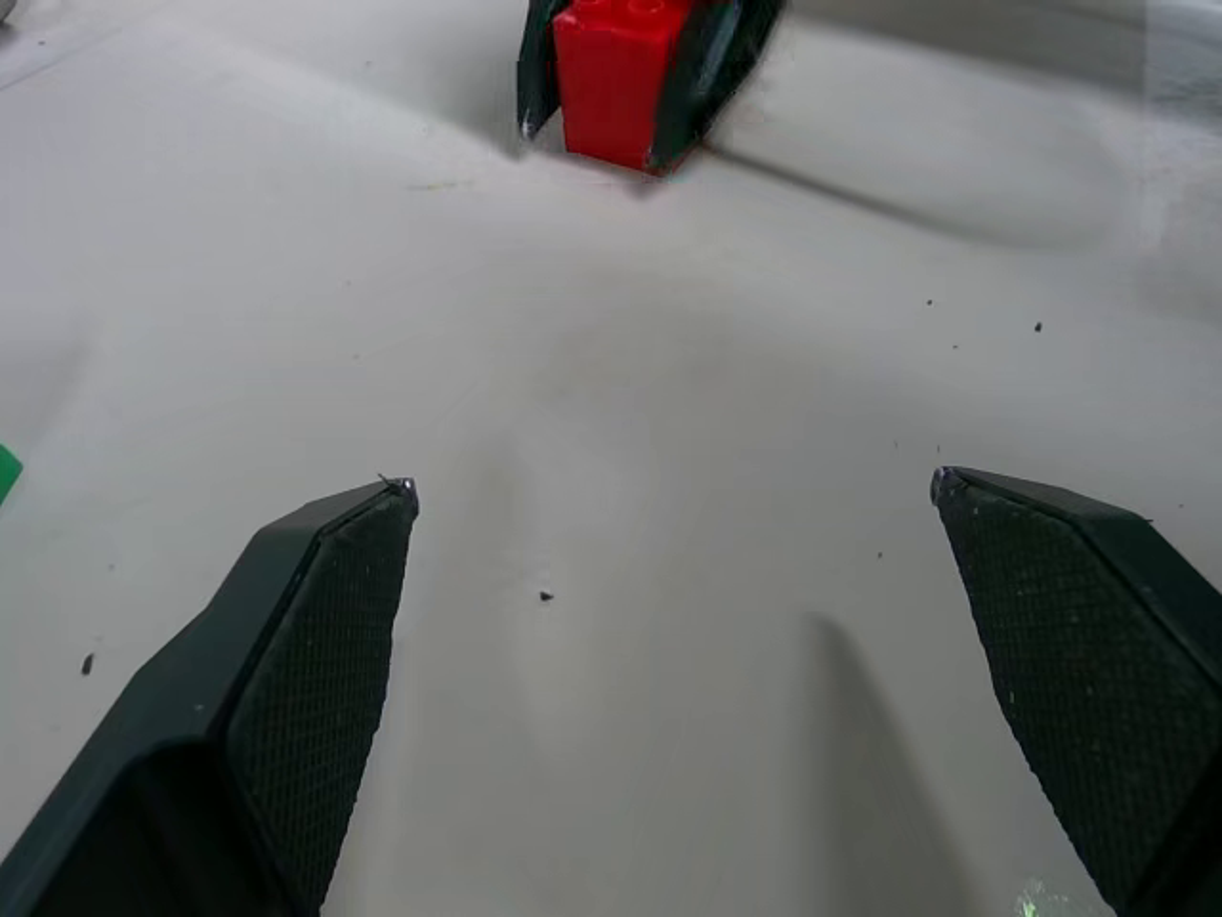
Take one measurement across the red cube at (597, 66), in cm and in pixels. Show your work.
Physical size ≈ 2.8 cm
Endpoints: (558, 55), (661, 84)
Size in the image = sqrt((661 - 558)^2 + (84 - 55)^2) = 107 px
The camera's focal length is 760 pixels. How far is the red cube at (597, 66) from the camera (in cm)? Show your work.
Distance from the camera = focal length * physical size / size in the image = 760 * 2.8 / 107 = 19.9 cm
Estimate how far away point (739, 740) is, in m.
0.117
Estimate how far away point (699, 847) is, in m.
0.108
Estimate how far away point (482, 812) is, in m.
0.109
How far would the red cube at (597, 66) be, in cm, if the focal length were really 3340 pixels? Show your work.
Distance from the camera = focal length * physical size / size in the image = 3340 * 2.8 / 107 = 87.4 cm
